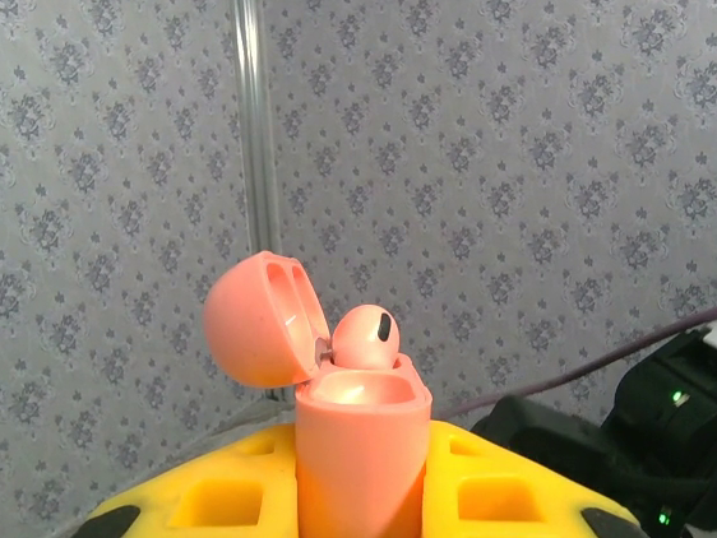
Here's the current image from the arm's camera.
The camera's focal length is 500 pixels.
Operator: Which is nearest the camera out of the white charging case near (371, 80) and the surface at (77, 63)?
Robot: No white charging case in view, so I can't say.
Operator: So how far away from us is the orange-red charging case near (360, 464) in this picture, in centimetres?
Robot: About 7.1 cm.
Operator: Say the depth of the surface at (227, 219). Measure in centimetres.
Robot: About 85.6 cm.
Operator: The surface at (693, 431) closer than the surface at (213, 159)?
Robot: Yes.
